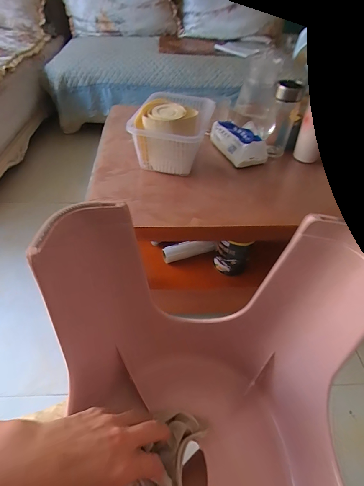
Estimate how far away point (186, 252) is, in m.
0.819
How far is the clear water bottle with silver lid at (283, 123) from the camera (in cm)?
75.2
